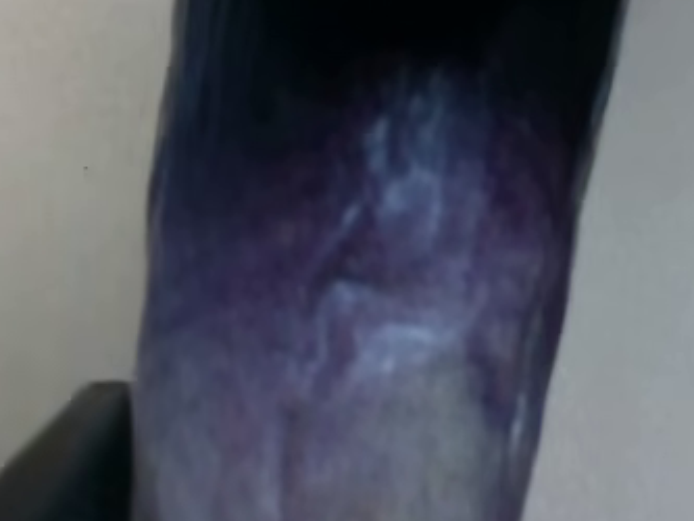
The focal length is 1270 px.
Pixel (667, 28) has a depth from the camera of 310 mm.
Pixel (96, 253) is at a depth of 340 mm.
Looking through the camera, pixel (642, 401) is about 317 mm away.
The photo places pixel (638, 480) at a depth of 318 mm.
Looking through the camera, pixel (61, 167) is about 340 mm away.
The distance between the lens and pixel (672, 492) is 317 mm.
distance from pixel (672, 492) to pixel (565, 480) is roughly 26 mm
